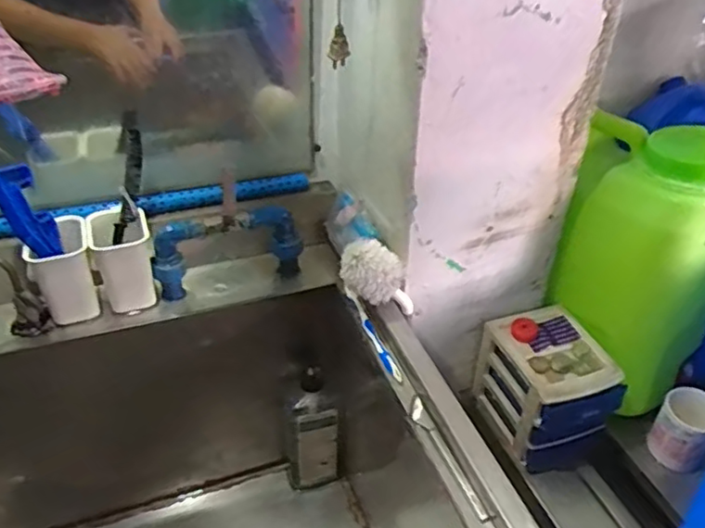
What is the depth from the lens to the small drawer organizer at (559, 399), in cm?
93.9
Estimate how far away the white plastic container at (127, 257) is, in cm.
84.7
